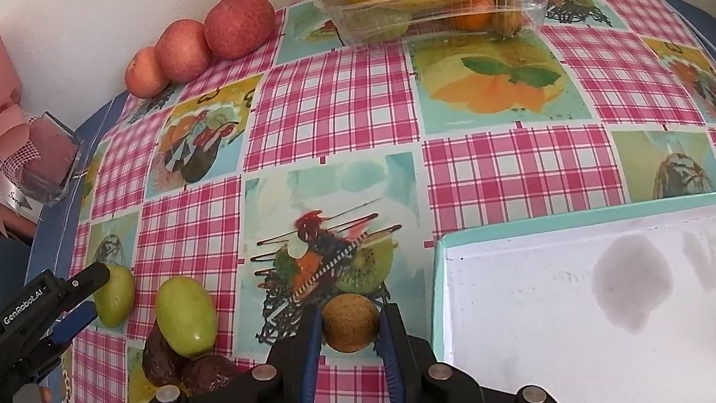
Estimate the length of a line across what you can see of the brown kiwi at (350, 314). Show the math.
Actual size ≈ 2.5 cm
Opposite edges: (350, 293), (350, 353)
Apparent size = 353 - 293 = 60 px
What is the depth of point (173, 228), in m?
0.221
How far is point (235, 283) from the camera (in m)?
0.188
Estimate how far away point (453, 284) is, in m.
0.145
